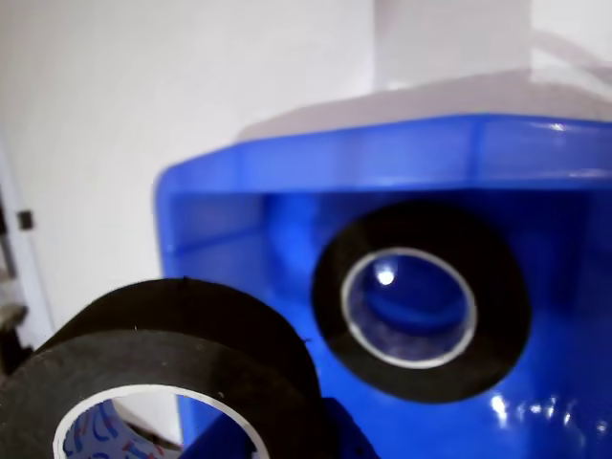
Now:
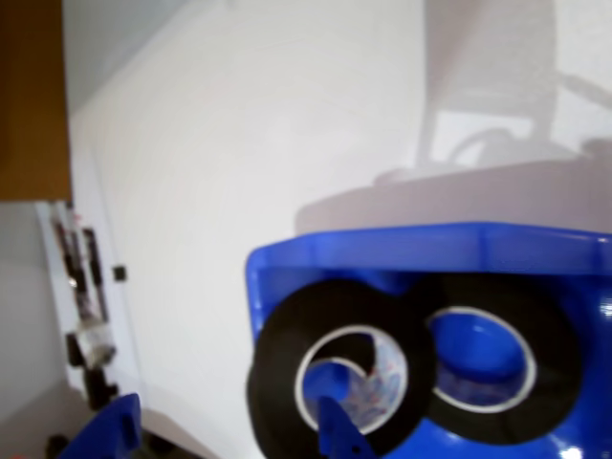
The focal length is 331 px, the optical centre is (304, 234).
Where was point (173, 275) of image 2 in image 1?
[85, 222]
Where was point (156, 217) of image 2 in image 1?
[62, 151]
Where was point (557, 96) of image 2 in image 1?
out of view
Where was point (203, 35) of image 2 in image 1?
out of view
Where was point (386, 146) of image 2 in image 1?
[332, 60]
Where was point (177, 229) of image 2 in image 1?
[86, 166]
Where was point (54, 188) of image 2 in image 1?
out of view
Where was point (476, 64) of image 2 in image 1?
out of view
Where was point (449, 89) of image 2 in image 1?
out of view
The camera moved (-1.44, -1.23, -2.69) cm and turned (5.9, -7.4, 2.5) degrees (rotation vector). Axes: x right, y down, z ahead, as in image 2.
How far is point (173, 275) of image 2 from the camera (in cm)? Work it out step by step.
In image 1: (85, 222)
Lens distortion: small
With the camera's turn undone = (85, 222) rotated by (-5.9, 7.4, -2.5) degrees = (142, 264)
Disparity in x = 142 - 173 = -31 px
Pixels from centre = 142 - 304 = -162 px
Depth = (focal length × move right - pixels from centre × move ahead) / disparity = (331 × (-1.44) - (-162) × (-2.69)) / (-31) = (-476.64 - 435.78) / (-31) = -912.42 / (-31) = 29.4 cm
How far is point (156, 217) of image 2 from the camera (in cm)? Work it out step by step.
In image 1: (62, 151)
Lens distortion: small
With the camera's turn undone = (62, 151) rotated by (-5.9, 7.4, -2.5) degrees = (123, 200)
Disparity in x = 123 - 156 = -33 px
Pixels from centre = 123 - 304 = -181 px
Depth = (focal length × move right - pixels from centre × move ahead) / disparity = (331 × (-1.44) - (-181) × (-2.69)) / (-33) = (-476.64 - 486.89) / (-33) = -963.53 / (-33) = 29.2 cm
